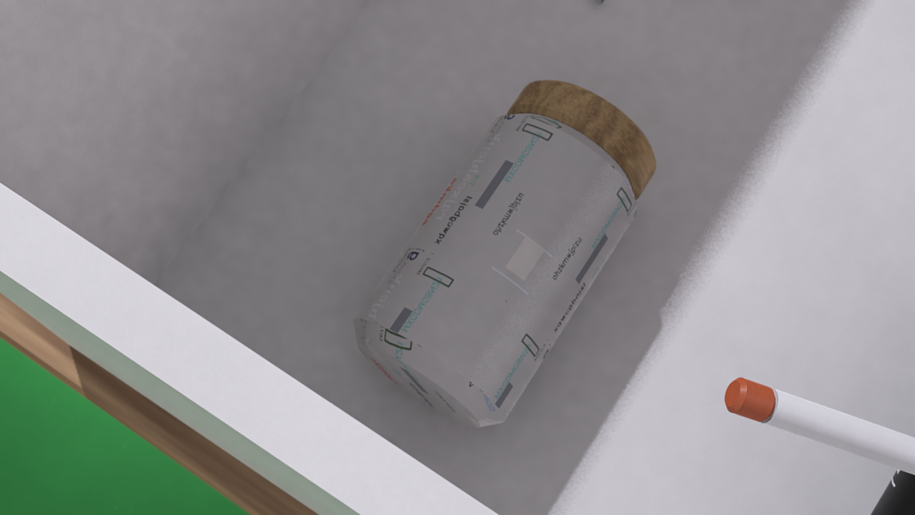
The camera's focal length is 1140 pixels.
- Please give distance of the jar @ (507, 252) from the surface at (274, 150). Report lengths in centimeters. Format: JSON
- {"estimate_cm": 11.9}
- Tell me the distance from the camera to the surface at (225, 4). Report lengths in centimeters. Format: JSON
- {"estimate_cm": 33.7}
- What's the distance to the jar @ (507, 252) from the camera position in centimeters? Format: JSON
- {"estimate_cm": 36.7}
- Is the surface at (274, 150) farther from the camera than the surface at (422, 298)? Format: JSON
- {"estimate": true}
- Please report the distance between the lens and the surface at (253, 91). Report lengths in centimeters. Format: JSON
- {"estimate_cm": 39.8}
